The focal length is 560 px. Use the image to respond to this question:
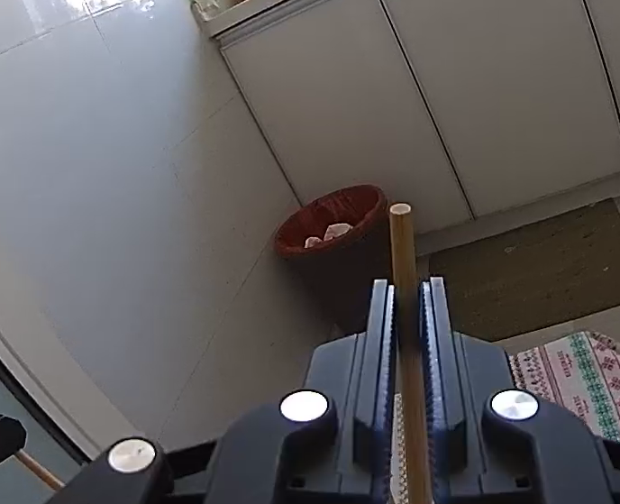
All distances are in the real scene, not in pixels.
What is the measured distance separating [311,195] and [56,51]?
76.1cm

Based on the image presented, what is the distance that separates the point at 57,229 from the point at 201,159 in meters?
0.412

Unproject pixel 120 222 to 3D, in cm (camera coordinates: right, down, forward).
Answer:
(-31.3, -4.0, 87.6)

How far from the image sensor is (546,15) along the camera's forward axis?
99.2 centimetres

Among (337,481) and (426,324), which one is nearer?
(337,481)

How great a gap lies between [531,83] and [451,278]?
50.0 cm

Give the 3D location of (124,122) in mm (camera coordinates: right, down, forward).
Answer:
(-335, -216, 930)

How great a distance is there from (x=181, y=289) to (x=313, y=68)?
23.05 inches

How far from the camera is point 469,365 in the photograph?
3.49 inches

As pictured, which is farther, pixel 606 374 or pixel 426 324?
pixel 606 374

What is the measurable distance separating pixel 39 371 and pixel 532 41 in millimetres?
1067

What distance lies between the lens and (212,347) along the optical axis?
1002 millimetres

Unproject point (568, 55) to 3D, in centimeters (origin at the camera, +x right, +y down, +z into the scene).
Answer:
(54.1, -40.9, 102.7)

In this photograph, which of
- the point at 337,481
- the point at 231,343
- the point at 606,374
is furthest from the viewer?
the point at 231,343

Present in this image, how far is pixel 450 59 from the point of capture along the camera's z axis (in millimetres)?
1109

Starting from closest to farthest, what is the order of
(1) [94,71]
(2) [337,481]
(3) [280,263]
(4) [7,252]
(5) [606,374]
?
(2) [337,481]
(5) [606,374]
(4) [7,252]
(1) [94,71]
(3) [280,263]

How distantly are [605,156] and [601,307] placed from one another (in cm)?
38.7

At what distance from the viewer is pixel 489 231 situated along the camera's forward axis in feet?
4.424

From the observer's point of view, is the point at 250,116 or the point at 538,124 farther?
the point at 250,116

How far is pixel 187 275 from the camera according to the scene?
0.995 metres

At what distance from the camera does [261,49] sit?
1.216 meters

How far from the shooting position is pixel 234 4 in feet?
4.129

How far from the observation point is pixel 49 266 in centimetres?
73.0
